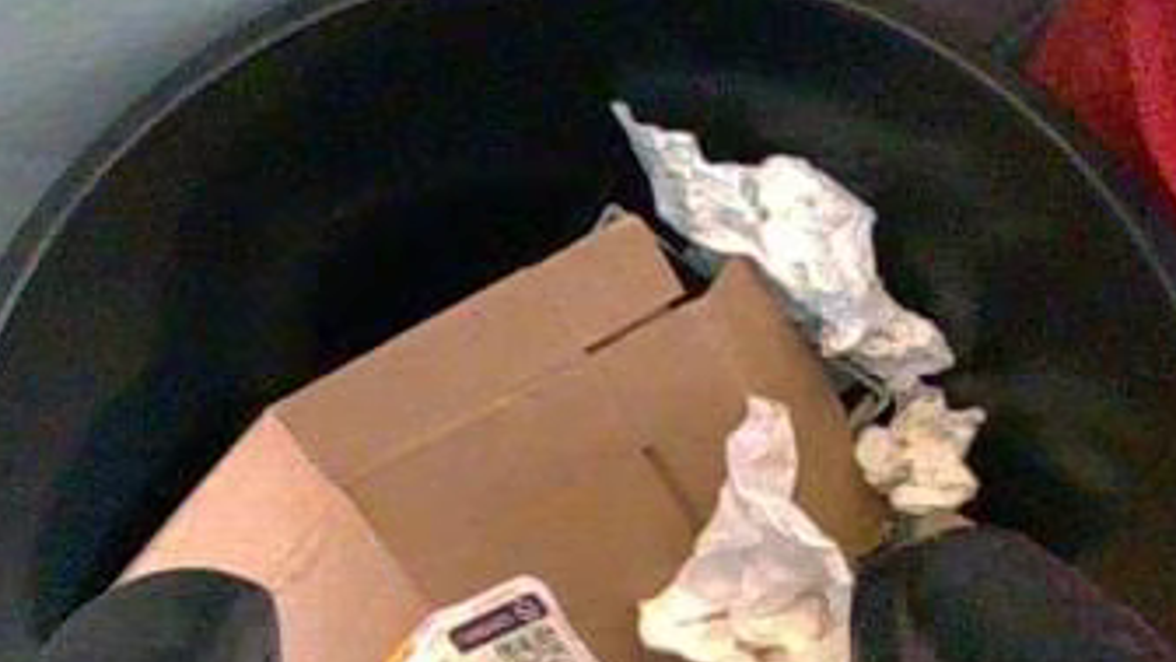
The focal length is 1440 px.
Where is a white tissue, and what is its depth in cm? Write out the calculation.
Location: (778, 211)
Endpoints: (665, 129), (948, 363)
Size in the image = sqrt((948 - 665)**2 + (363 - 129)**2) = 367 px
Actual size ~ 10.8 cm
Depth = focal length * actual size / size in the image = 1440 * 10.8 / 367 = 42.4 cm
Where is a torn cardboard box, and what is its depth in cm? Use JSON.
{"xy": [537, 436], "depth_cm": 43.7}
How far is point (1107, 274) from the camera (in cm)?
35.0
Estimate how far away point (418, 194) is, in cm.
43.5
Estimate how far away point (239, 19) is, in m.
0.38
